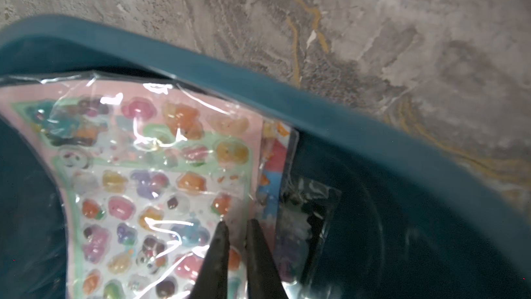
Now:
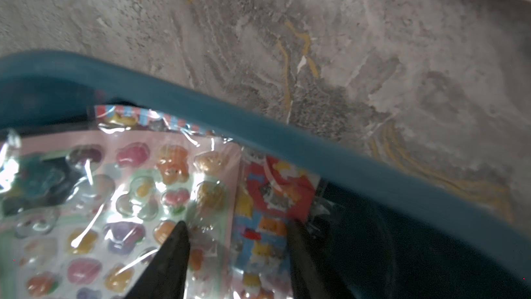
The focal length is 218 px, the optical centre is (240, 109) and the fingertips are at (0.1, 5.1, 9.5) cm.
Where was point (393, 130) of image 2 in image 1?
[410, 105]
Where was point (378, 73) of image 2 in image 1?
[393, 44]
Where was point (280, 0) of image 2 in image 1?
out of view
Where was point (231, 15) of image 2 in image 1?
out of view
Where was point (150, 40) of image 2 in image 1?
[164, 22]
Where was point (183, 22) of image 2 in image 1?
[195, 4]
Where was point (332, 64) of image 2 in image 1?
[343, 38]
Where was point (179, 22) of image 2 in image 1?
[191, 4]
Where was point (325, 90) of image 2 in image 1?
[336, 65]
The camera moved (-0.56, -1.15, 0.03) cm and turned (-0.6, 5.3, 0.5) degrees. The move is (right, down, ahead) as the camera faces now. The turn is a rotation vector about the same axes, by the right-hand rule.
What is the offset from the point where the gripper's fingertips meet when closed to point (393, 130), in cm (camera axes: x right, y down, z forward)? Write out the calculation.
In image 1: (410, 105)
Lens distortion: small
With the camera's turn undone = (410, 105) rotated by (0.6, -5.3, -0.5) degrees = (380, 102)
Shift in y = 102 − 130 = -28 px
Pixels from centre = 102 − 109 = -7 px
Depth = (focal length × move down − pixels from centre × move ahead) ÷ shift = (218 × (-1.15) − (-7) × 0.03) ÷ (-28) = (-250.7 − (-0.21)) ÷ (-28) = -250.49 ÷ (-28) = 8.9 cm
Right of the camera = (x − centre x) × depth ÷ focal length = (393 − 240) × 8.9 ÷ 218 = 6.2 cm
Down from the camera = (y − centre y) × depth ÷ focal length = (130 − 109) × 8.9 ÷ 218 = 0.9 cm
From the fingertips = (right, down, depth) − fingertips = (6.2, 0.9, 8.9) − (0.1, 5.1, 9.5) = (6.1, -4.2, -0.6) cm
Between the fingers? no
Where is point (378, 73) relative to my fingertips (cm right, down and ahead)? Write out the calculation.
In image 1: (393, 44)
Lens distortion: small, but non-square pixels can throw off triangulation
Estimated depth ≈ 9.4 cm
Right of the camera = (x − centre x) × depth ÷ focal length = (378 − 240) × 9.4 ÷ 218 = 6.0 cm
Down from the camera = (y − centre y) × depth ÷ focal length = (73 − 109) × 9.4 ÷ 218 = -1.6 cm
From the fingertips = (right, down, depth) − fingertips = (6.0, -1.6, 9.4) − (0.1, 5.1, 9.5) = (5.9, -6.7, -0.1) cm
Between the fingers? no
